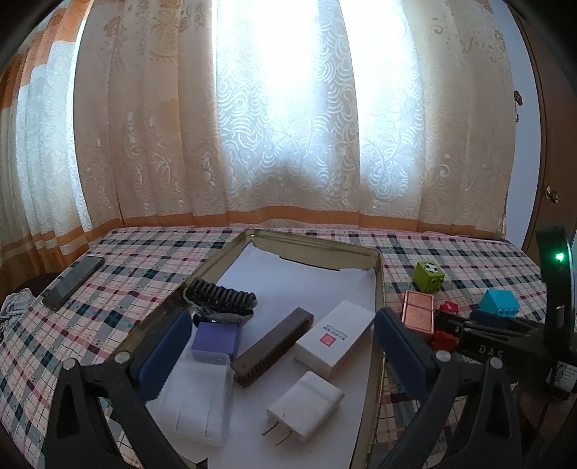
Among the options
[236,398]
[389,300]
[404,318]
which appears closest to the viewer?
[236,398]

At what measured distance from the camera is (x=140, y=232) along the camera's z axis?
0.458 meters

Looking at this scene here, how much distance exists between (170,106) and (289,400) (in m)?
0.498

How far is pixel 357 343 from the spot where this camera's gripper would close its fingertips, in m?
0.101

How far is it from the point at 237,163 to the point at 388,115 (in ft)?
0.998

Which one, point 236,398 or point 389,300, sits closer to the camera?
point 236,398

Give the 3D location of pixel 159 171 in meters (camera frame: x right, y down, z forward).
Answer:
(-0.272, -0.167, 0.415)

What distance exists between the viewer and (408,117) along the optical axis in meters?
0.312

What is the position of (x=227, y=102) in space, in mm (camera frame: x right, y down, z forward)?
(-98, -258, 325)

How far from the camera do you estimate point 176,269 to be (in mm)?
325

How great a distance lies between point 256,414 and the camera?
0.135 metres

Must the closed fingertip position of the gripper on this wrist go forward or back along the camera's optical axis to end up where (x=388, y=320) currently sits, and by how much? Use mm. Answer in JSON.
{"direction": "back", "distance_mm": 38}

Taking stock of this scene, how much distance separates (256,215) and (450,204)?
0.453 metres

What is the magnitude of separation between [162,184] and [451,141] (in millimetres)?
643

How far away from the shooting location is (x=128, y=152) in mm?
386

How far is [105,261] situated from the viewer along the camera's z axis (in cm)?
34.1

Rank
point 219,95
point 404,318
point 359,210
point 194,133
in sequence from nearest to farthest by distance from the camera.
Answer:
point 404,318, point 219,95, point 194,133, point 359,210

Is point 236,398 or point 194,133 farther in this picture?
point 194,133

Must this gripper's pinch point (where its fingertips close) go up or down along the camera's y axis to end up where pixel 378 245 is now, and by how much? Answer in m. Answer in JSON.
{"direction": "up", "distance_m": 0.037}

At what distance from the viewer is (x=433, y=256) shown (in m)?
0.348

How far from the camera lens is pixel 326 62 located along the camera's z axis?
279 millimetres

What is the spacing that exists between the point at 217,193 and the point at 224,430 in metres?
0.410

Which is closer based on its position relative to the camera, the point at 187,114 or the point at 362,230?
the point at 187,114

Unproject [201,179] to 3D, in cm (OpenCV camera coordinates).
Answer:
(-16.5, -13.8, 41.7)

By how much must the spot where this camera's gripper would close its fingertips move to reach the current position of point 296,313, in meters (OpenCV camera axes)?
(0.014, 0.030, 0.075)

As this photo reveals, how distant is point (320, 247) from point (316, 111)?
24.8 centimetres

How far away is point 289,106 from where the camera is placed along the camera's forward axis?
14.03 inches
